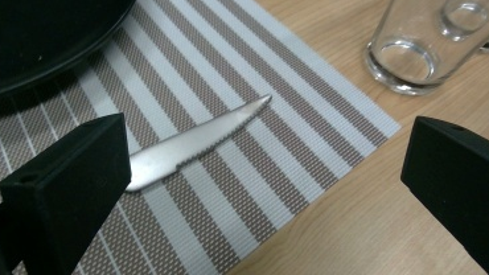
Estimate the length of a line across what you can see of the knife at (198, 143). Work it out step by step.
True size ≈ 1.6 cm
Edges: (191, 128), (203, 153)
Apparent size = √((203 - 191)² + (153 - 128)²) = 28 px
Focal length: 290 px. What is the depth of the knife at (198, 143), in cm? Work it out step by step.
Distance from the camera = focal length · true size / apparent size = 290 · 1.6 / 28 = 16.6 cm
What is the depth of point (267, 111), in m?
0.182
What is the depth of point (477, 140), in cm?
7.0
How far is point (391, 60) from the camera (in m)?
0.184
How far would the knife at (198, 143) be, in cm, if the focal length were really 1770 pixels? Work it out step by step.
Distance from the camera = focal length · true size / apparent size = 1770 · 1.6 / 28 = 101.1 cm
